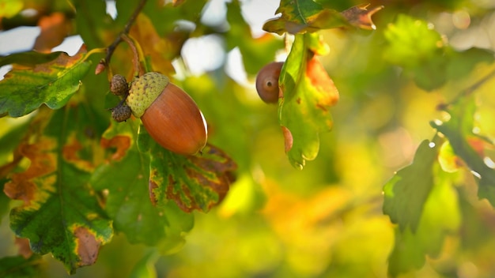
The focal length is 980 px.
> Say whether the brown leaf located at x=194, y=181 sits closer to the lens than the spot at x=397, y=28 does. Write 1 for yes and 0 for no.
1
> What's the straight distance from the acorn located at x=168, y=114 over to the brown leaf located at x=194, y=181 in centimeters? A rough figure will do.
~3 centimeters.
> The green oak leaf located at x=59, y=190 is how far from the acorn cap located at x=145, y=92 in centimeters? A rough figure will do.
~6 centimeters.
> Give an estimate of the distance between the leaf with brown spots located at x=305, y=99 and the leaf stem located at x=135, y=54. Use centimeters. A rough figure will do.
~6 centimeters.
> How distant is the spot at x=397, y=28 from the spot at x=186, y=118 in centimeters? A rough figure will do.
~14 centimeters.
